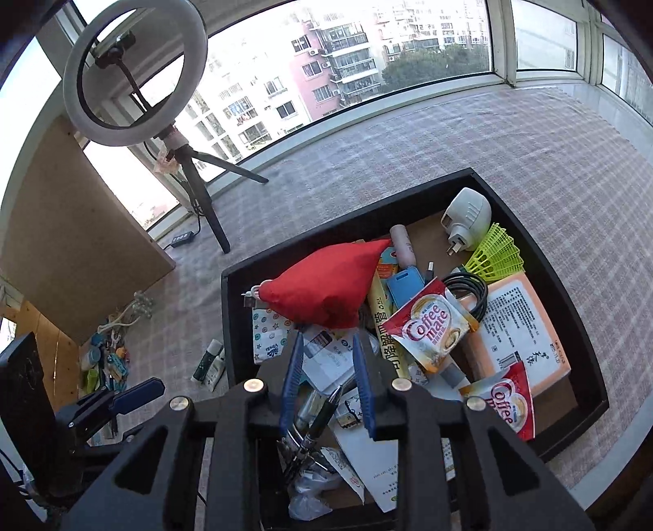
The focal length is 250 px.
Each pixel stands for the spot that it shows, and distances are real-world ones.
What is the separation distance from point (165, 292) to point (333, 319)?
1.248 ft

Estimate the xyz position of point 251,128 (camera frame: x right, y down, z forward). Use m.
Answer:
(-0.157, -0.298, 0.441)

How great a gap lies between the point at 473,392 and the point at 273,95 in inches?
21.80

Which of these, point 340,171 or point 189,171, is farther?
point 340,171

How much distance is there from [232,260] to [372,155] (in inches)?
11.60

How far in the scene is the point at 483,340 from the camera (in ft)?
0.560

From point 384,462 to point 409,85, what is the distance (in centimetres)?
67.0

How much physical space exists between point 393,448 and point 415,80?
2.195 feet

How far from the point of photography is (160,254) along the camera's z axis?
403mm

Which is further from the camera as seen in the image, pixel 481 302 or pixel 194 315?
pixel 194 315

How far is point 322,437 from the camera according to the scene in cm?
21.4

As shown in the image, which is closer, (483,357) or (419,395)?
(419,395)

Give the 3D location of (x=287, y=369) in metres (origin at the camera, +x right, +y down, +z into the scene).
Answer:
(-0.015, 0.037, 0.090)

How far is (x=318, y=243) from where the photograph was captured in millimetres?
295

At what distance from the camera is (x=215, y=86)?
0.345 metres

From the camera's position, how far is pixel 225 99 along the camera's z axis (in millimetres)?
374

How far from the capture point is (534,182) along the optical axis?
0.268 meters

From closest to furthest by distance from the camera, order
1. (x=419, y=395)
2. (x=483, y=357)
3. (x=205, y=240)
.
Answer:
(x=419, y=395)
(x=483, y=357)
(x=205, y=240)

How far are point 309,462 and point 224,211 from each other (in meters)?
0.444

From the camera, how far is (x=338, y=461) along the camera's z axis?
0.532ft

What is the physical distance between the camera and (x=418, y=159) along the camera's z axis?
0.358 metres

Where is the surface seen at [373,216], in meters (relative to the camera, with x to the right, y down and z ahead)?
(0.053, -0.064, 0.281)

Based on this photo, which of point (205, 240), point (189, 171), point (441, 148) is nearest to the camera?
point (189, 171)
